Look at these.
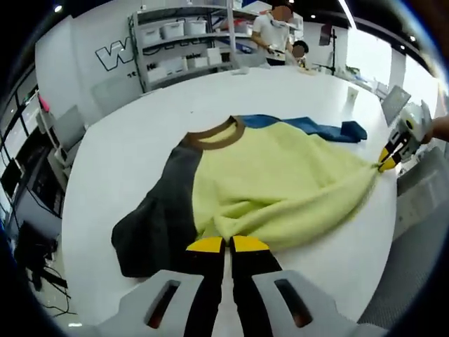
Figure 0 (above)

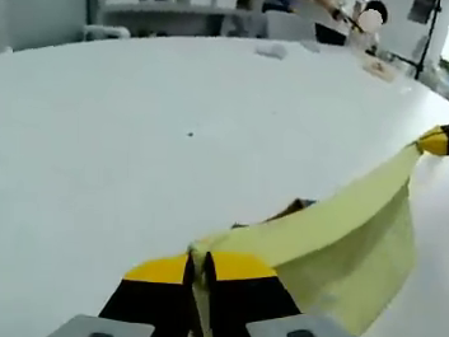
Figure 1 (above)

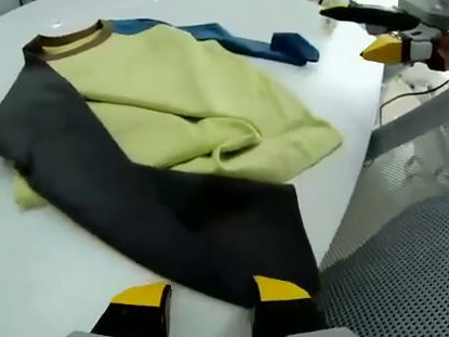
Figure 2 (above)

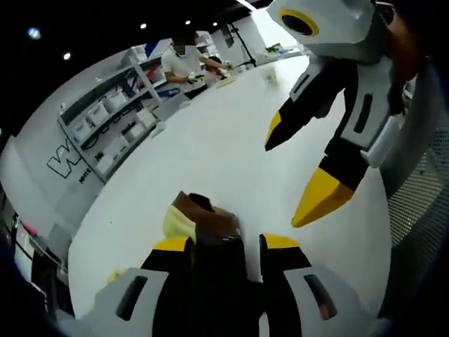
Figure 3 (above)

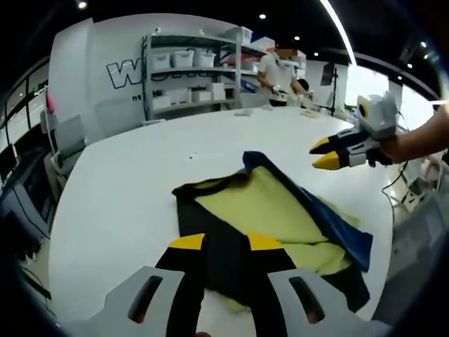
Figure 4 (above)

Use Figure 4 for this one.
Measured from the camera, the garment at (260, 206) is 10.7 inches away.
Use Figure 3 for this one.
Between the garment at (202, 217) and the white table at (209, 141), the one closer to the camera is the garment.
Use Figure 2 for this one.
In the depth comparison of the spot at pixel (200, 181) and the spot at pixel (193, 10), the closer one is the spot at pixel (200, 181).
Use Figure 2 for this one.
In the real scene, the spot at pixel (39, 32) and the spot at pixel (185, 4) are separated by 14.2 inches, point to point.
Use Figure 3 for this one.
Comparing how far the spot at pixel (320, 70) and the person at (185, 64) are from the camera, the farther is the person at (185, 64).
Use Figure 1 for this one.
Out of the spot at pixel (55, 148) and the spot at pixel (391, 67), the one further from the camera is the spot at pixel (391, 67).
